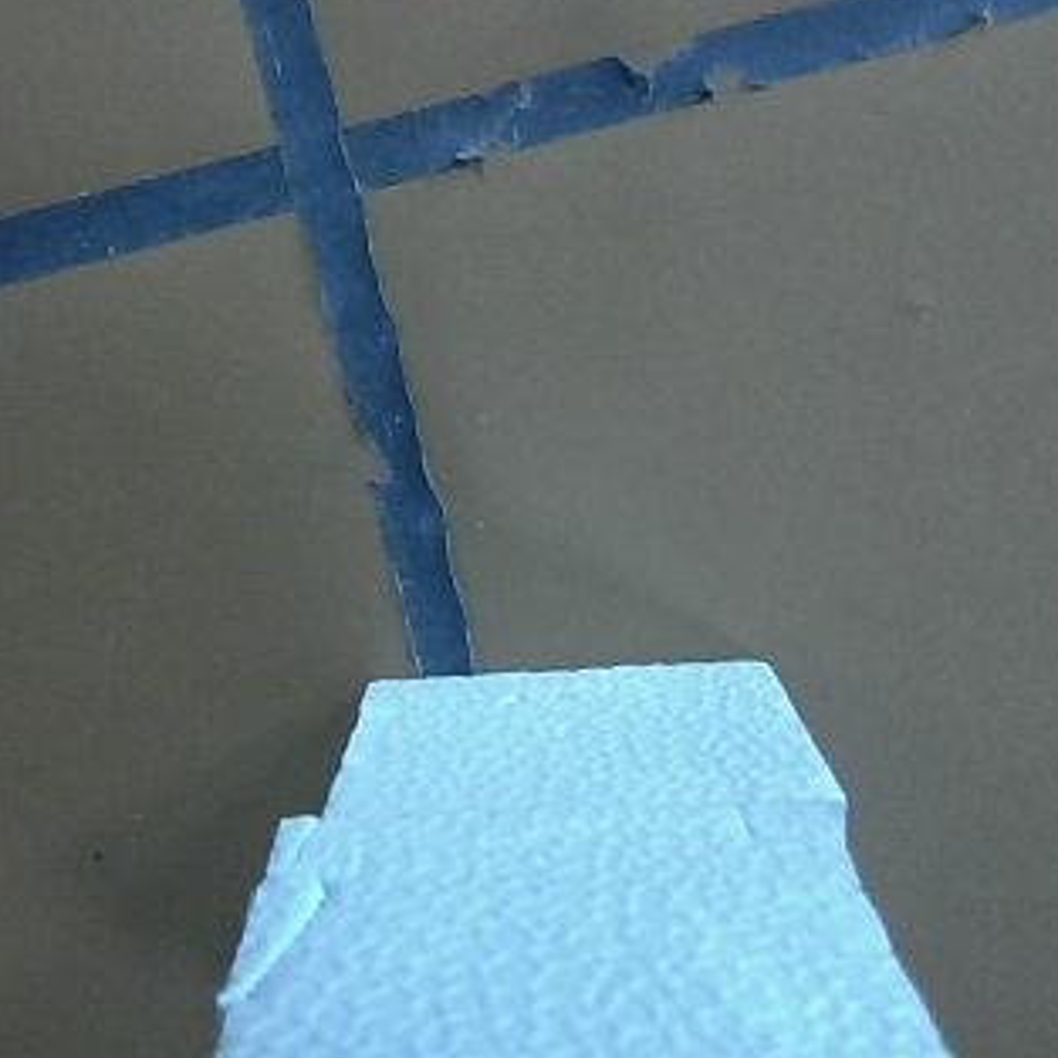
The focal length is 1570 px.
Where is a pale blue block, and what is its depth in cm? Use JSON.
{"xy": [572, 927], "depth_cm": 13.8}
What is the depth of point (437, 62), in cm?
23.3
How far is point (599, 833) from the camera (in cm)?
15.8
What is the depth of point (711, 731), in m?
0.187
